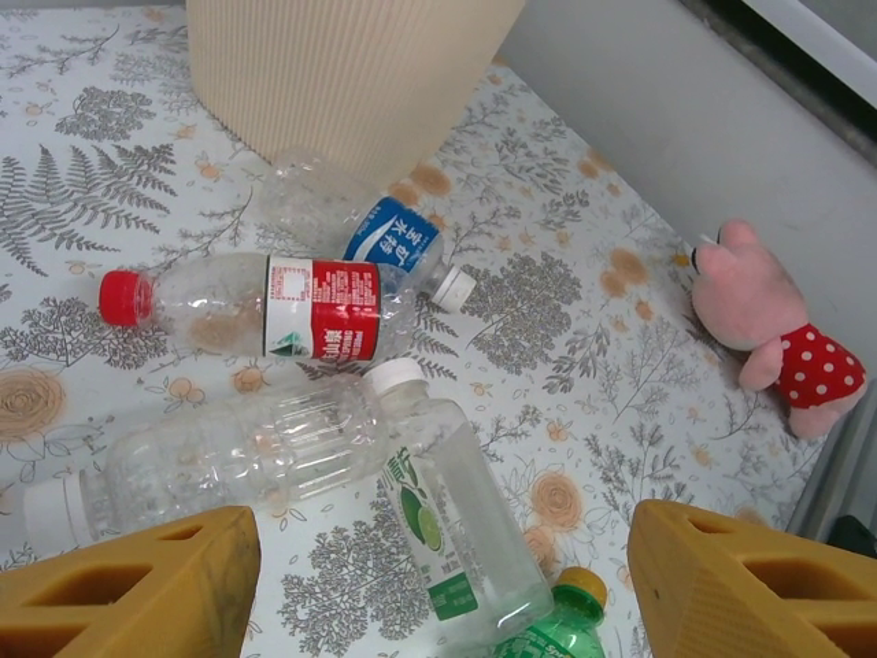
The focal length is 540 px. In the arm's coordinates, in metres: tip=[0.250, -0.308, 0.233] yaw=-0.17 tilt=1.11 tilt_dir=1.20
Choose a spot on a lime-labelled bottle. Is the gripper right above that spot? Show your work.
Lime-labelled bottle: at (459, 520)
Going straight down, the gripper lands at: (275, 650)
Error right in the picture ≈ 0.079 m
Error up in the picture ≈ 0.058 m
Picture right, in the arm's axes = (cos(yaw), sin(yaw)) = (cos(-0.17), sin(-0.17)) = (0.986, -0.169)
Picture up, in the arm's axes = (-sin(yaw), cos(yaw)) = (0.169, 0.986)
Move = error right × picture right + error up × picture up = 0.079 × (0.986, -0.169) + 0.058 × (0.169, 0.986) = (0.088, 0.044) m
Goal = tip + move = (0.250, -0.308) + (0.088, 0.044) = (0.338, -0.264) m
Length of the move = √(0.088² + 0.044²) = 0.098 m
Lined up (within 0.02 m)? 0.098 ≥ 0.02, so no
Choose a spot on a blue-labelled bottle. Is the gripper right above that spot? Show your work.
Blue-labelled bottle: at (391, 236)
Going straight down, the gripper lands at: (275, 650)
Error right in the picture ≈ 0.030 m
Error up in the picture ≈ 0.238 m
Picture right, in the arm's axes = (cos(yaw), sin(yaw)) = (cos(-0.17), sin(-0.17)) = (0.986, -0.169)
Picture up, in the arm's axes = (-sin(yaw), cos(yaw)) = (0.169, 0.986)
Move = error right × picture right + error up × picture up = 0.030 × (0.986, -0.169) + 0.238 × (0.169, 0.986) = (0.070, 0.230) m
Goal = tip + move = (0.250, -0.308) + (0.070, 0.230) = (0.320, -0.078) m
Length of the move = √(0.070² + 0.230²) = 0.240 m
Lined up (within 0.02 m)? 0.240 ≥ 0.02, so no
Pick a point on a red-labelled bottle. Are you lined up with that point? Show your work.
Red-labelled bottle: at (276, 300)
Going straight down, the gripper lands at: (275, 650)
Error right in the picture ≈ -0.034 m
Error up in the picture ≈ 0.165 m
Picture right, in the arm's axes = (cos(yaw), sin(yaw)) = (cos(-0.17), sin(-0.17)) = (0.986, -0.169)
Picture up, in the arm's axes = (-sin(yaw), cos(yaw)) = (0.169, 0.986)
Move = error right × picture right + error up × picture up = -0.034 × (0.986, -0.169) + 0.165 × (0.169, 0.986) = (-0.006, 0.168) m
Goal = tip + move = (0.250, -0.308) + (-0.006, 0.168) = (0.244, -0.140) m
Length of the move = √((-0.006)² + 0.168²) = 0.168 m
Lined up (within 0.02 m)? 0.168 ≥ 0.02, so no
